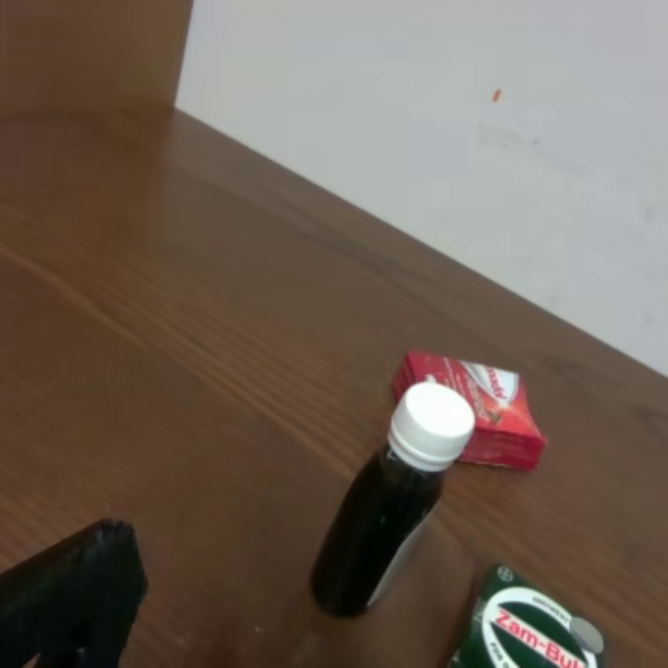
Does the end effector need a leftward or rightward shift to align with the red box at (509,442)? right
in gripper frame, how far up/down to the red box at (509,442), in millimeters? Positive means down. 153
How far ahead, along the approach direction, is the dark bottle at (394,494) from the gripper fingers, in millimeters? 108
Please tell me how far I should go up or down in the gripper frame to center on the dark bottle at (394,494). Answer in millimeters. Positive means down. 83
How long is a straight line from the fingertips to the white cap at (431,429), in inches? 4.8
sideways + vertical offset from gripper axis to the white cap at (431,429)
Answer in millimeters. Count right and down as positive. 7, 54
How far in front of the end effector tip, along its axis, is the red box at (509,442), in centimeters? 23.7
